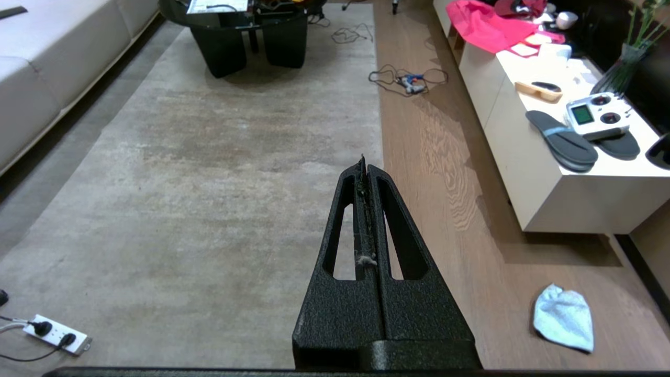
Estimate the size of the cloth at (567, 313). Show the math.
True span ≈ 18.4 cm
Edge pixels: (557, 344), (575, 291)
Span in pixels = sqrt((575 - 557)^2 + (344 - 291)^2) = 56 px
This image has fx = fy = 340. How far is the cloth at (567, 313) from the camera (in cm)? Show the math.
Depth = focal length * true span / span in pixels = 340 * 18.4 / 56 = 111.7 cm
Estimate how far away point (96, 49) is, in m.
1.813
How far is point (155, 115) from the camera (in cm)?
182.0
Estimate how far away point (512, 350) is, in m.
1.043
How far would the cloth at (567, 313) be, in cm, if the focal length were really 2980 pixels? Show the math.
Depth = focal length * true span / span in pixels = 2980 * 18.4 / 56 = 979.1 cm
